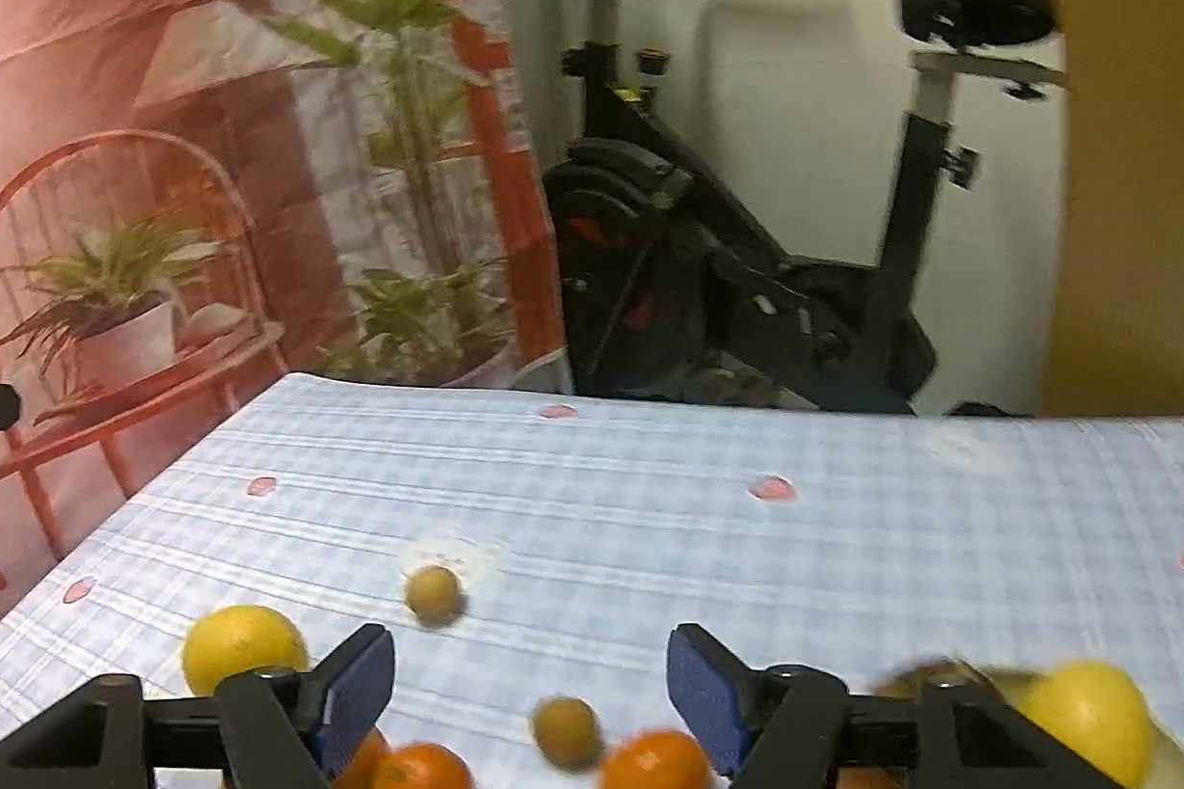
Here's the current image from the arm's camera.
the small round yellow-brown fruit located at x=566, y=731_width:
26 millimeters.
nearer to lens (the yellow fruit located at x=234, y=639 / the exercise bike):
The yellow fruit.
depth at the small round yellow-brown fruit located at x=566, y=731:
266 millimeters.
